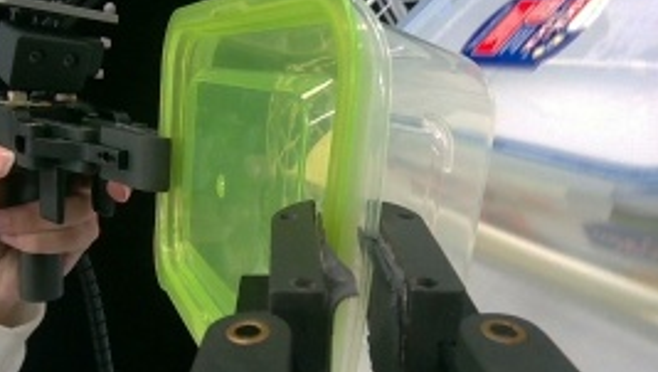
What distance is the blue-rimmed lidded container at (627, 107) from the camera at? No need to be exact. -> 167mm
What depth would a depth sensor at the camera report for the spot at (144, 208)? No need to be exact. -> 1223mm
How far is the blue-rimmed lidded container at (627, 107) away from the spot at (149, 30)? No need to be exact. -> 1082mm
How far does the spot at (457, 25) lie from the point of view of this shot? No need to be exact. -> 262mm
How far away does the spot at (119, 259) sit from the point where this was shot? No need to be exact. -> 1221mm
